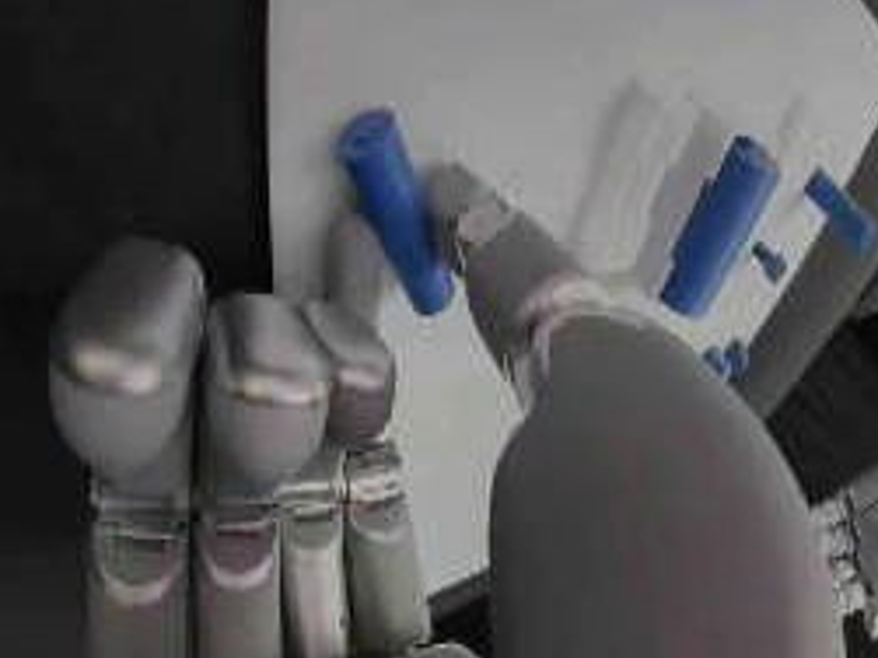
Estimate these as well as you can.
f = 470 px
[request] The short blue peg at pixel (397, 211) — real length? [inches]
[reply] 2.0
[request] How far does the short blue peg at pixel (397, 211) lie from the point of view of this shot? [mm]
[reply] 117
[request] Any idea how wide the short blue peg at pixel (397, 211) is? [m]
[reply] 0.018
